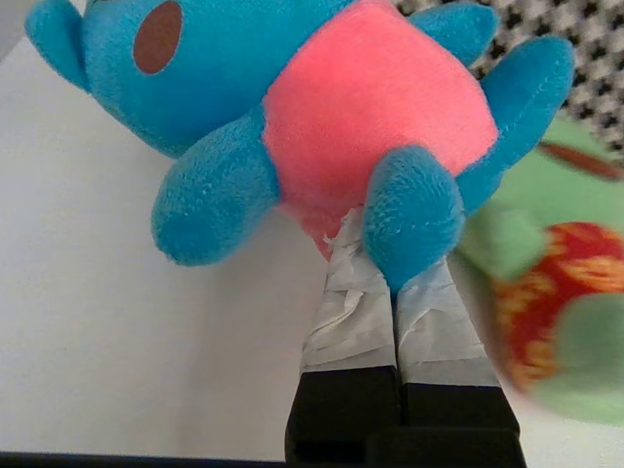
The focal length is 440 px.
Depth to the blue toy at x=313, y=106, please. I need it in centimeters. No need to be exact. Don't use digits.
Thirteen centimetres.

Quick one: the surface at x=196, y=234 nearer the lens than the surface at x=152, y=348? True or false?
True.

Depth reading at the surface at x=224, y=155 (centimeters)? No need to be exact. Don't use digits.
Twelve centimetres.

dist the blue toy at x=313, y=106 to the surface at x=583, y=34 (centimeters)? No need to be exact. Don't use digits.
Twenty-four centimetres.

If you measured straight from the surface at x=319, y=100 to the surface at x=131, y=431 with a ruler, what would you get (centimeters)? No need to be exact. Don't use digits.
Fourteen centimetres.

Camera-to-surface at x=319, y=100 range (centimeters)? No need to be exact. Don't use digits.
Thirteen centimetres.

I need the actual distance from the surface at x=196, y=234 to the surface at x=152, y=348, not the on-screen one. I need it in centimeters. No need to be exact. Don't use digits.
Eight centimetres.

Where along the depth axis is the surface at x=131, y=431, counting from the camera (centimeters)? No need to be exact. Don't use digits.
Sixteen centimetres.

